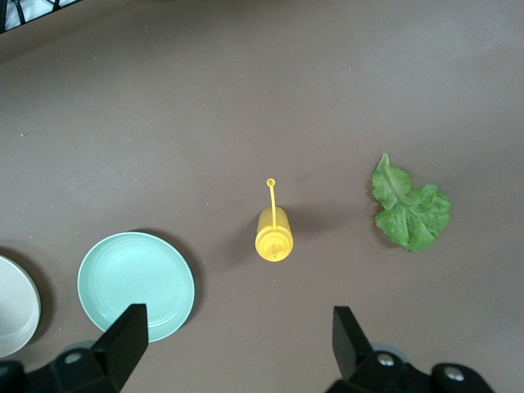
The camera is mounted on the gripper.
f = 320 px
In metres, how far is the yellow squeeze bottle from the fingertips along x, y and z, given camera axes x forward, y left, z up? Positive values mean it lies in that axis's positive direction from the fingertips.

0.222, -0.023, 0.006

from the fingertips to the leaf, what's the x, y, z offset in metres? axes are x forward, y left, z up.

0.356, -0.258, 0.027

